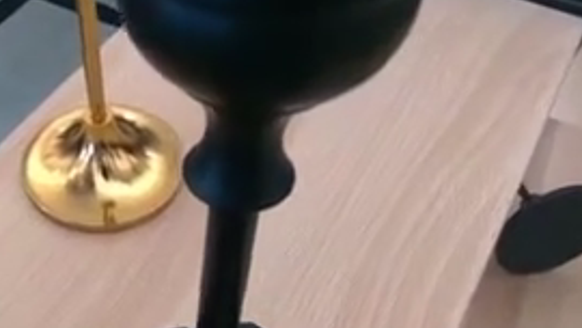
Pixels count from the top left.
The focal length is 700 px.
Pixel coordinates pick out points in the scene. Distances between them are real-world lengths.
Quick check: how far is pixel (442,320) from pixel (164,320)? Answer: 9.8 cm.
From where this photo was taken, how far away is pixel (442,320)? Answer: 25.6 cm.
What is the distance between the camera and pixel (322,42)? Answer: 7.2 cm.
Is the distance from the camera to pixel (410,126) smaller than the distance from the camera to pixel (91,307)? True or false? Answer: False.
